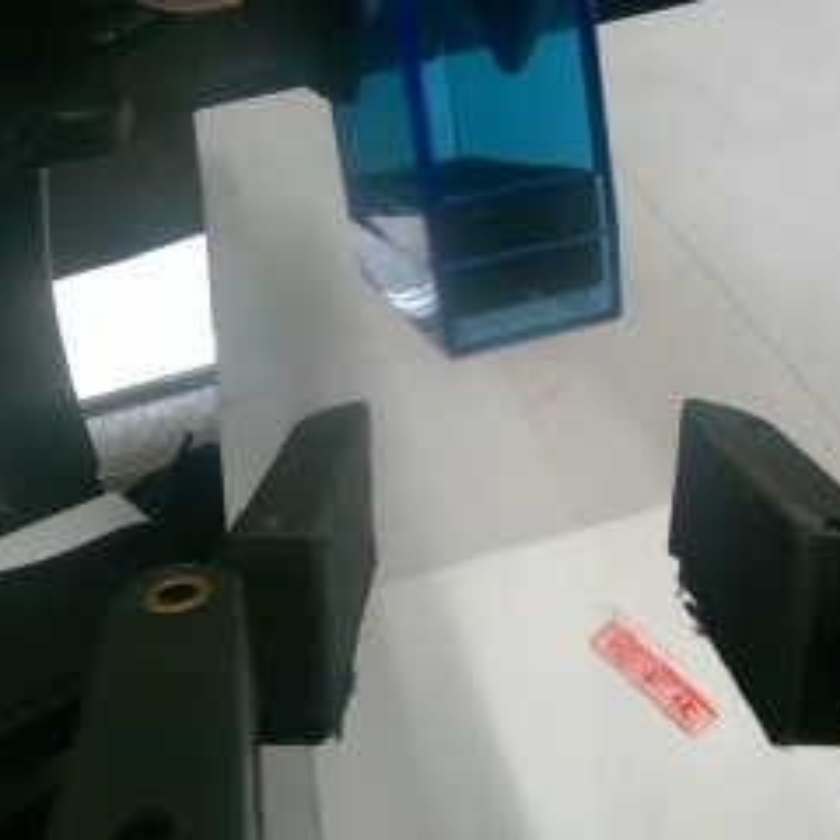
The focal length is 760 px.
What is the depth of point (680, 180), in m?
0.348
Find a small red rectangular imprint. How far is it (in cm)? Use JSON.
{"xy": [621, 645], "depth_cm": 20.5}
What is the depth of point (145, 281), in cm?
144.1
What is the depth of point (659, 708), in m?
0.192
